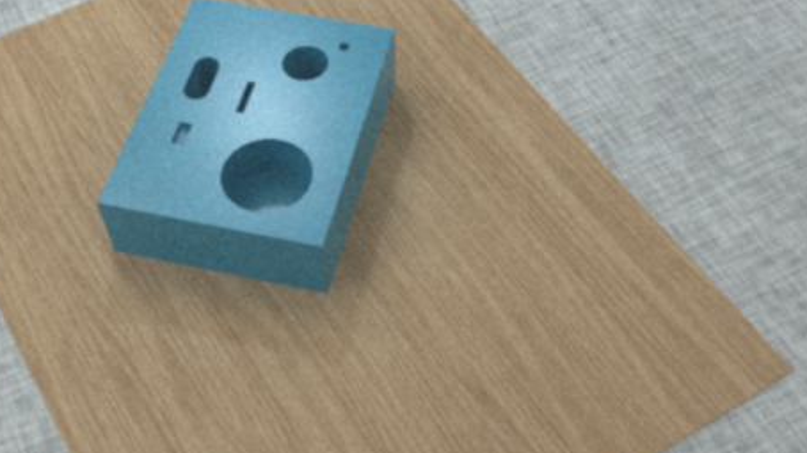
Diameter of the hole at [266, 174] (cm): 5.3 centimeters
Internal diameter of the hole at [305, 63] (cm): 2.9 centimeters
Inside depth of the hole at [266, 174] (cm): 3.1 centimeters
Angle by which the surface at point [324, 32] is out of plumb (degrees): 90°
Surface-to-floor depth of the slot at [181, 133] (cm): 0.5 centimeters
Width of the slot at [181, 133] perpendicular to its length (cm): 0.8 centimeters
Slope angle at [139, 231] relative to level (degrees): 90°
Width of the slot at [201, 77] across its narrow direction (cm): 1.6 centimeters
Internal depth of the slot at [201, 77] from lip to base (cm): 2.7 centimeters
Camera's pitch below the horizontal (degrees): 55°
